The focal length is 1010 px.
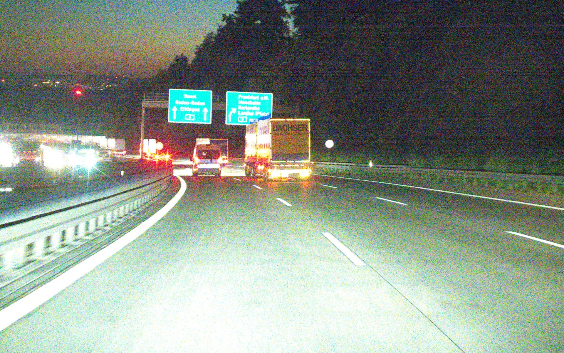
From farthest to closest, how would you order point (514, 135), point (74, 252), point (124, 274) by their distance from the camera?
point (514, 135), point (74, 252), point (124, 274)

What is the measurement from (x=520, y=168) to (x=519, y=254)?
124ft

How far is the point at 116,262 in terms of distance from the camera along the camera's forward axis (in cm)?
1499

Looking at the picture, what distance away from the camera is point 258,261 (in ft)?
49.6

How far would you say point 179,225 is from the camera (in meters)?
23.2

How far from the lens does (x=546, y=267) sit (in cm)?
1415

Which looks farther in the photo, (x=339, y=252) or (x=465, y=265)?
(x=339, y=252)

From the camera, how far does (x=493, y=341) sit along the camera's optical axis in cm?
847

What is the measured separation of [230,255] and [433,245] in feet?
12.6

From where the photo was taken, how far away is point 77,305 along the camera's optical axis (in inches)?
416

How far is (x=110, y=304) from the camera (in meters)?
10.8

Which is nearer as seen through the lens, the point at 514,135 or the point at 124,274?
the point at 124,274

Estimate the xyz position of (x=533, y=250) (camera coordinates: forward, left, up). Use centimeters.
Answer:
(1665, -419, -128)

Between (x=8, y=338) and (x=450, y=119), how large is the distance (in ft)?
200

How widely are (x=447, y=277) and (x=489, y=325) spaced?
3.79 m

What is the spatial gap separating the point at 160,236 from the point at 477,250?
6.51 m

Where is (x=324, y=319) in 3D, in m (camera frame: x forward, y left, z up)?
(9.64, -0.42, -1.39)

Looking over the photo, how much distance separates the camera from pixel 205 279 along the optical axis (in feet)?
42.5

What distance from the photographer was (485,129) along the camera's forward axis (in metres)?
64.3

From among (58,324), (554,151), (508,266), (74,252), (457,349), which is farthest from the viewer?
(554,151)

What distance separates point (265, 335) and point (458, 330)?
1732 millimetres

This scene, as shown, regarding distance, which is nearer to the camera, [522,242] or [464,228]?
[522,242]

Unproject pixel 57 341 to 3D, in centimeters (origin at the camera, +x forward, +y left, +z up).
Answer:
(847, 188, -141)
